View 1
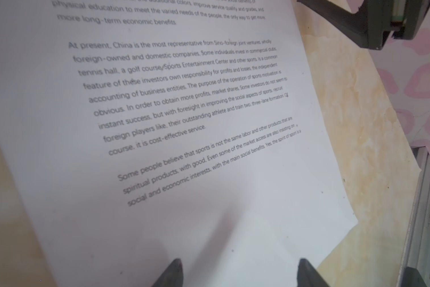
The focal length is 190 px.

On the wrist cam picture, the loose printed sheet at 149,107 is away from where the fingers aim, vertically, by 6.4 centimeters up.
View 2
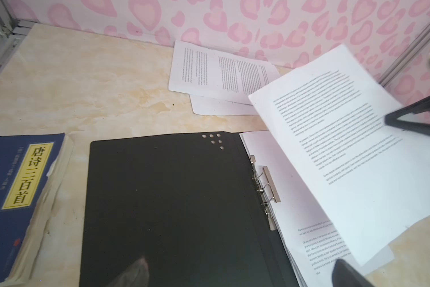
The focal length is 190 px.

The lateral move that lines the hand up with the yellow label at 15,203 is 26.7 centimeters to the left.
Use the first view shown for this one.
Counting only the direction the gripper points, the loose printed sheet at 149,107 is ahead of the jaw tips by 4.5 centimeters.
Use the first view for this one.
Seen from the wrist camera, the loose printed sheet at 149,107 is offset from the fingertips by 4.7 centimeters to the left.
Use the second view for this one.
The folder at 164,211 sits 28.8 centimeters from the camera.
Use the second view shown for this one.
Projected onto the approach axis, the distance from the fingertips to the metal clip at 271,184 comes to 22.7 centimeters.
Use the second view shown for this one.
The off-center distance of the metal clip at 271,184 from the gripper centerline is 6.3 centimeters to the right.
